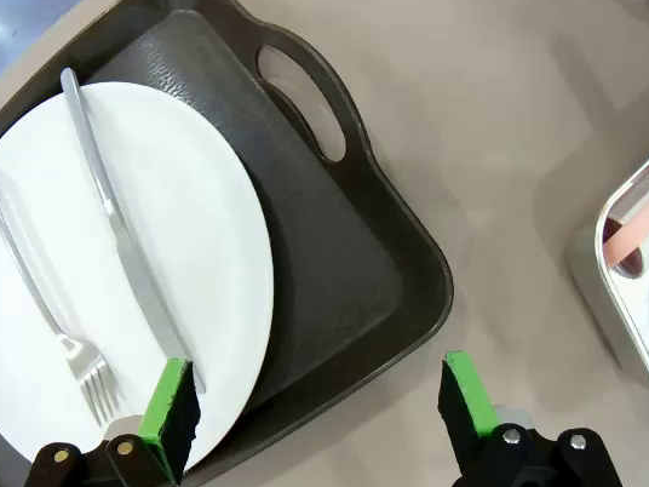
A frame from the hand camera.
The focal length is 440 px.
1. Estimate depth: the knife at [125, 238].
234 millimetres.
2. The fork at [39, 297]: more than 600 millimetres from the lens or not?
No.
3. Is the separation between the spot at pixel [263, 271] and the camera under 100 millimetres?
No.
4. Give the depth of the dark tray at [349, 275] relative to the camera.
234 millimetres.
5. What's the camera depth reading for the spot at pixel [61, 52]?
238 millimetres.
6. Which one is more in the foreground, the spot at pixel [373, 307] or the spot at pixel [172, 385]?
The spot at pixel [172, 385].
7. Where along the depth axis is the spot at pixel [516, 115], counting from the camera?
242 millimetres.
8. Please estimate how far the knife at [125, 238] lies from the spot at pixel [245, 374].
103 millimetres.
